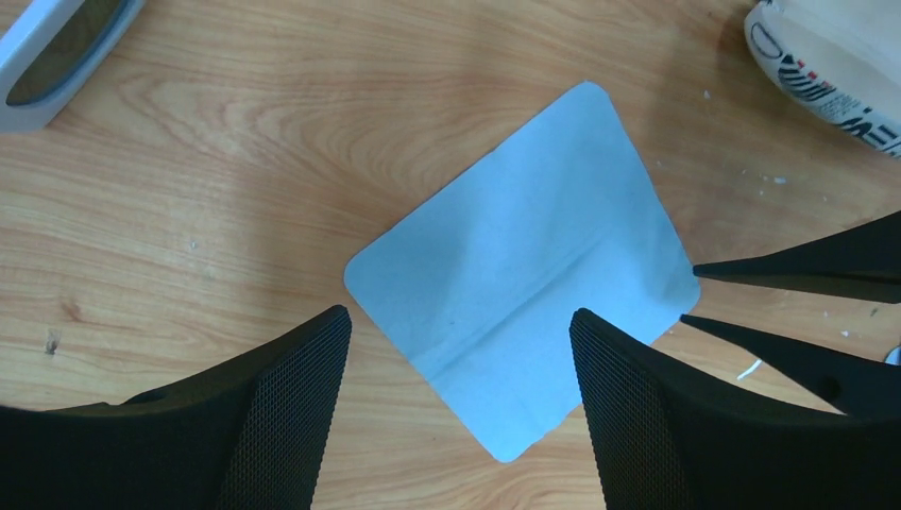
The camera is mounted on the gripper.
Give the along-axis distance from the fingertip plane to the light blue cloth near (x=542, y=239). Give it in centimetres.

~6.0 centimetres.

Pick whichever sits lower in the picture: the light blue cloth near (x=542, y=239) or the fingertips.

The fingertips.

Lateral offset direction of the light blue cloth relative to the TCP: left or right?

Right.

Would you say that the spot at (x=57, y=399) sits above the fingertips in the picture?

No.

